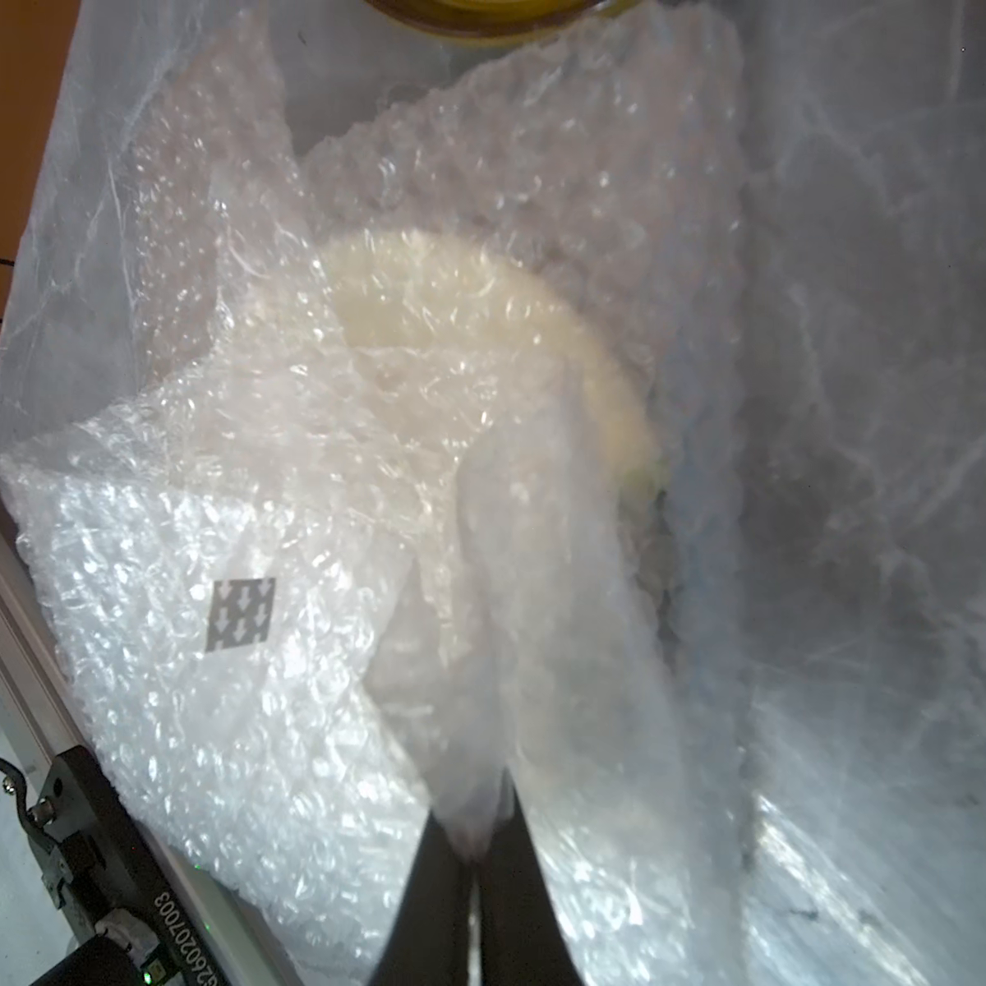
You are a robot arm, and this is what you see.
1. How much left-right adjustment before the fingers are lined up with the cream plate at pixel (x=445, y=290)?
0.8 cm to the left.
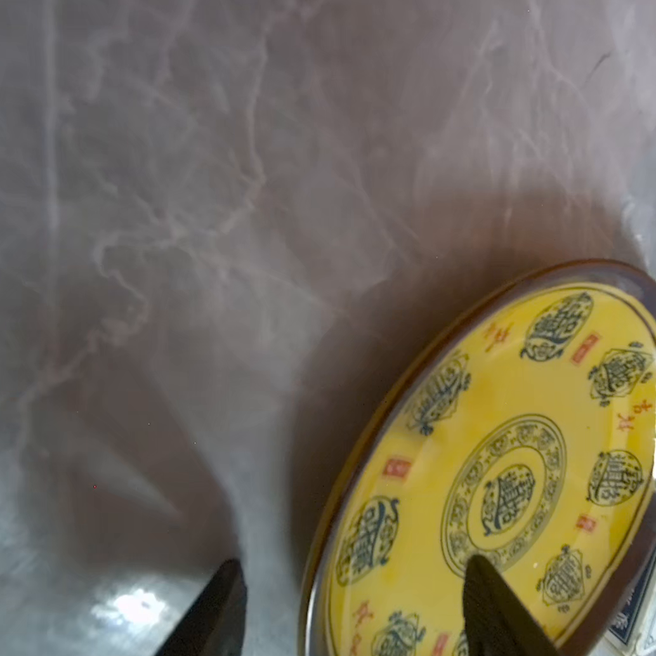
2. How much left-right adjustment before the fingers are lined up with the dark-rimmed yellow patterned plate at pixel (x=501, y=466)?
[1] 4.5 cm to the left [2] 4.5 cm to the right
[2]
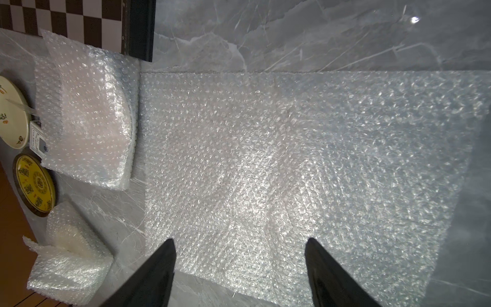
3. How much left-right adjustment before the fingers are lined up with the flat loose bubble wrap sheet at pixel (x=292, y=159)?
[1] 6.6 cm to the right [2] 6.6 cm to the left
[1]
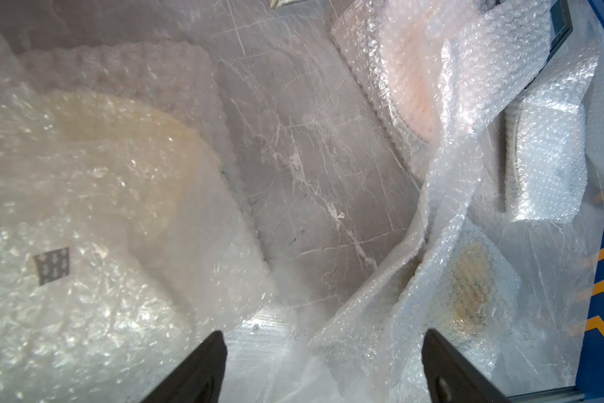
4. How much left-right adjustment before the fingers are lined up with the cream plate at pixel (x=115, y=154)?
[1] 10.6 cm to the left [2] 10.6 cm to the right
[1]
